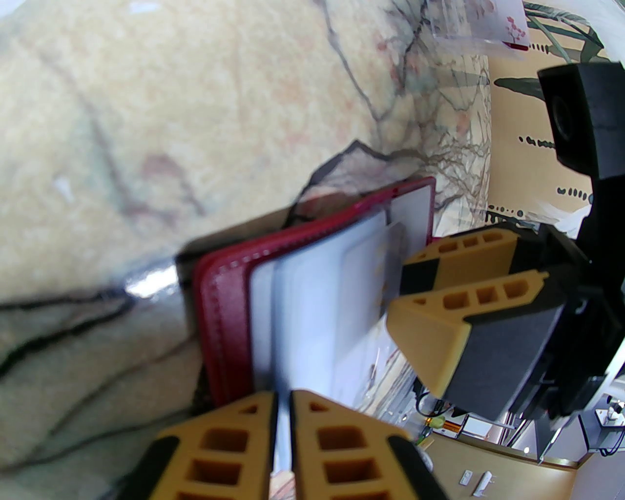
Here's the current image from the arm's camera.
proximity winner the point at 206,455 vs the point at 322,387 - The point at 206,455.
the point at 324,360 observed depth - 103 mm.
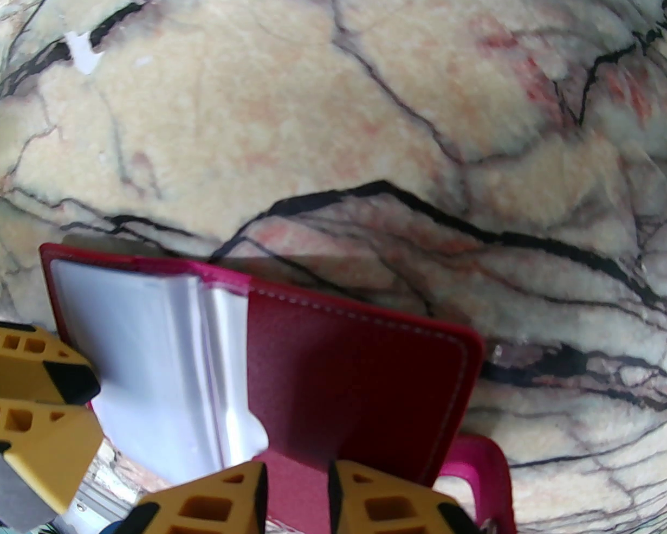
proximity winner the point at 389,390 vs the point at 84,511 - The point at 389,390.
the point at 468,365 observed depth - 71 mm.
